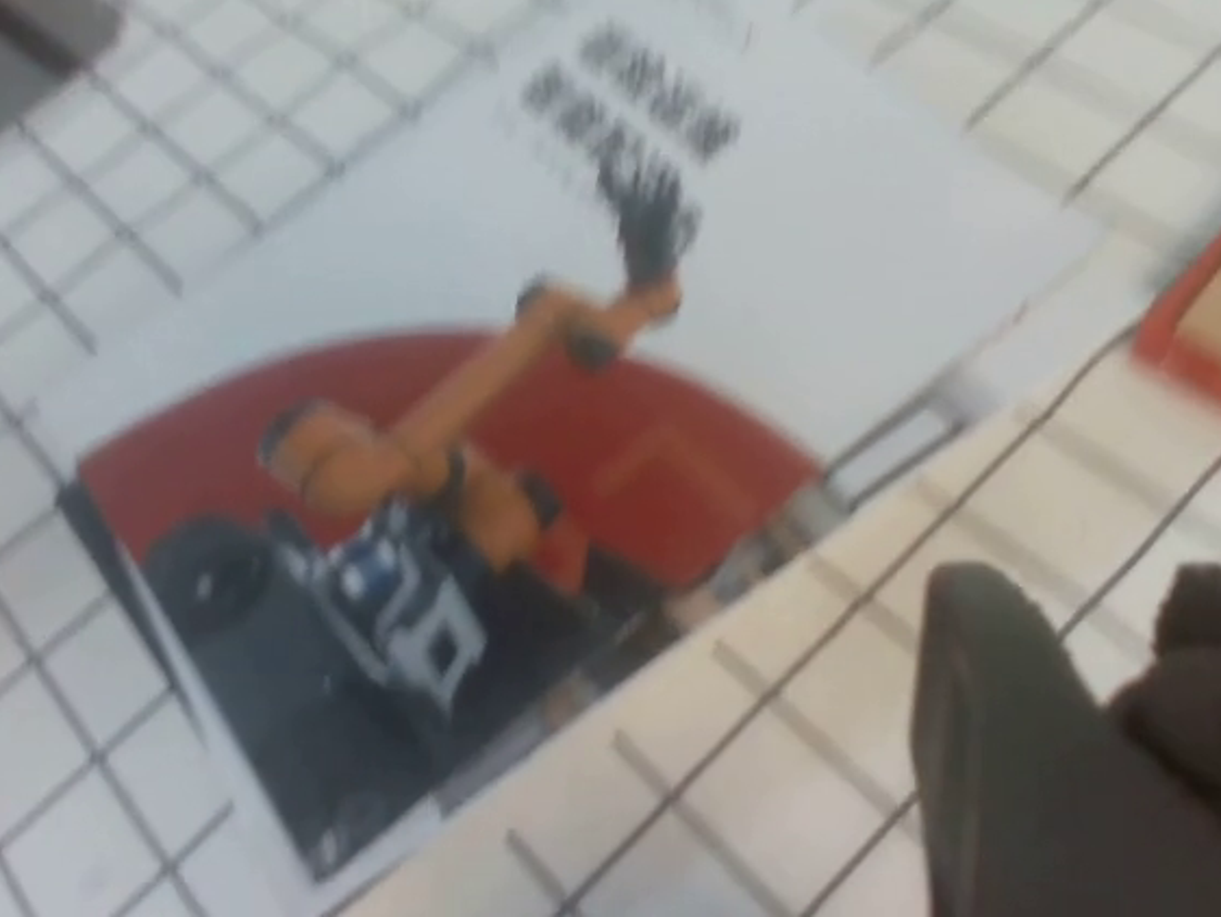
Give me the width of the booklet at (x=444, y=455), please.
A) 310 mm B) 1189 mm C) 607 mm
A)

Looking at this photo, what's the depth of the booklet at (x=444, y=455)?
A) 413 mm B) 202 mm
A)

